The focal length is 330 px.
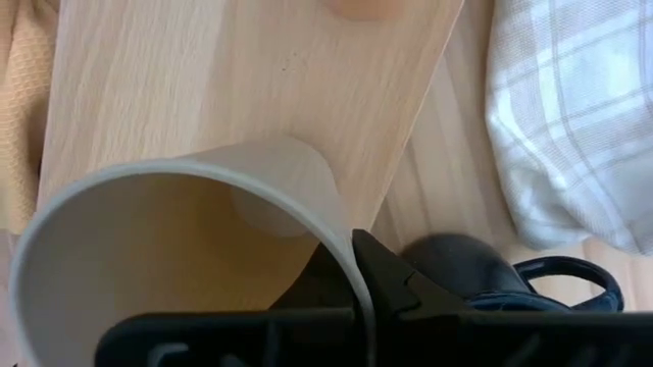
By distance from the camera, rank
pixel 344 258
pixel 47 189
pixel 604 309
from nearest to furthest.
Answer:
pixel 344 258 → pixel 604 309 → pixel 47 189

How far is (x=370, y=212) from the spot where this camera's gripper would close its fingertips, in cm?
7.7

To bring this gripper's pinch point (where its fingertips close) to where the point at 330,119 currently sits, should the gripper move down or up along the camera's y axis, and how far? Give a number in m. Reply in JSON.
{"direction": "up", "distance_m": 0.053}

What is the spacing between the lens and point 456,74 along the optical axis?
0.20m

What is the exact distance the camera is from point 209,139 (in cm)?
18.9

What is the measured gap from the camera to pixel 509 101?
19.6 cm

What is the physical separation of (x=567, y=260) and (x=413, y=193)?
0.10m

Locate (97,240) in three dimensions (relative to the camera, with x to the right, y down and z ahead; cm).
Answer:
(-6.5, 1.6, 9.4)

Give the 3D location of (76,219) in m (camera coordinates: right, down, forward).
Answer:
(-0.063, 0.009, 0.082)

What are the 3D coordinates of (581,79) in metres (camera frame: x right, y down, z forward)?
(0.145, -0.060, 0.183)

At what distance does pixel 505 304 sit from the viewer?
0.14m

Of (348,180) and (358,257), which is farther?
(348,180)

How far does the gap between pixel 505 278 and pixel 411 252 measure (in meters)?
0.06

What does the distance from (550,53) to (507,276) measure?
0.13 metres

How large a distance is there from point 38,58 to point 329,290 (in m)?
0.22

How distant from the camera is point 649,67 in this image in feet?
0.58

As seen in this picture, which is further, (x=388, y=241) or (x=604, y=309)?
(x=388, y=241)

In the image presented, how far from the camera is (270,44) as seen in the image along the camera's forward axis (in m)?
0.17

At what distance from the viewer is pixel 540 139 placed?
0.20 meters

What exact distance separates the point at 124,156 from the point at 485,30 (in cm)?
22.9

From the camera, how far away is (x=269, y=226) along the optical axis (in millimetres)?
168

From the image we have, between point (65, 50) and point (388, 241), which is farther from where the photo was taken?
point (388, 241)

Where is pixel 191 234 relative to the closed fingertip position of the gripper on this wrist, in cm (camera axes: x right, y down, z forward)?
(-6.5, 0.2, 2.7)

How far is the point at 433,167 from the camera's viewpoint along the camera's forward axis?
0.715 ft

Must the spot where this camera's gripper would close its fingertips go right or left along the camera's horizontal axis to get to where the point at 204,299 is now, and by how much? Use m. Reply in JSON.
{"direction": "left", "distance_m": 0.055}

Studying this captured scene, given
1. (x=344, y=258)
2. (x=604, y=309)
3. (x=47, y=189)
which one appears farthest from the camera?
(x=47, y=189)

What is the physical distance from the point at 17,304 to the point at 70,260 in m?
0.01
